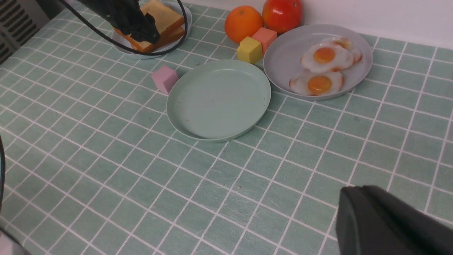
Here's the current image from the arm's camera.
(1) what length is the egg at (310,83)
(in cm)
Solution: Approximately 9.2 cm.
(2) Please report the distance between the lens and the egg at (310,83). (in cm)
Solution: Approximately 56.5 cm.
